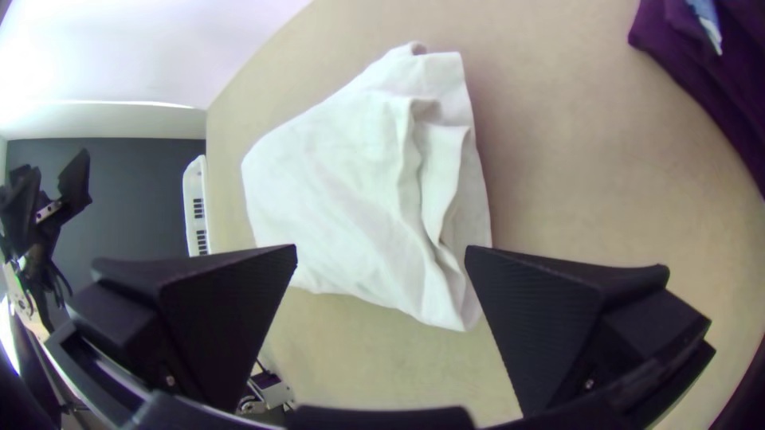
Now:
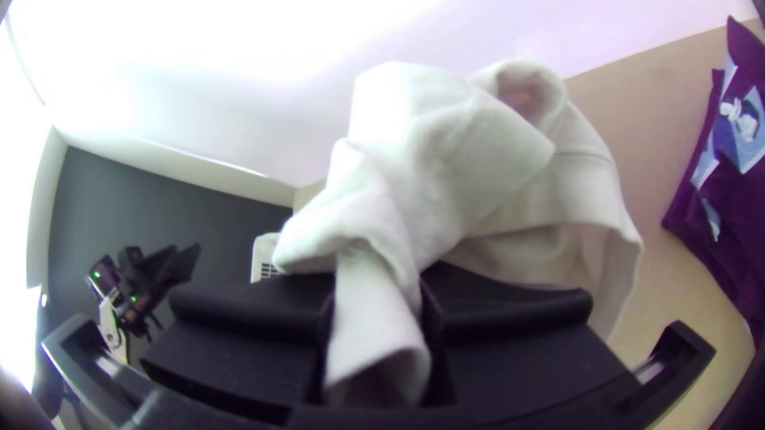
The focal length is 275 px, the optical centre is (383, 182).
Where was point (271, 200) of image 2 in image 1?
[199, 135]
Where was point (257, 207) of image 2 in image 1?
[187, 145]
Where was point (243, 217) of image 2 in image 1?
[174, 159]
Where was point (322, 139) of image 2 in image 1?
[223, 46]
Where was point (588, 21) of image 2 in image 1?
out of view
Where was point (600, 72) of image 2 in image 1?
out of view
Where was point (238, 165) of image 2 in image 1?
[154, 100]
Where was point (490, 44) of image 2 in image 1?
out of view
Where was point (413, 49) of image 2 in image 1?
out of view
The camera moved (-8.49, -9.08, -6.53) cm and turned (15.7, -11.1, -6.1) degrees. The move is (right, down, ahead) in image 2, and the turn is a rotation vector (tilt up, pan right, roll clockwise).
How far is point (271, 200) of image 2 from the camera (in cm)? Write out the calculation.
Same point in image 1: (199, 135)
Lens distortion: too large to triangulate
Estimated depth ~ 159.7 cm
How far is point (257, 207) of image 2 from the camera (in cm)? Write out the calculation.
Same point in image 1: (187, 145)
Lens distortion: too large to triangulate
Estimated depth ~ 160.1 cm
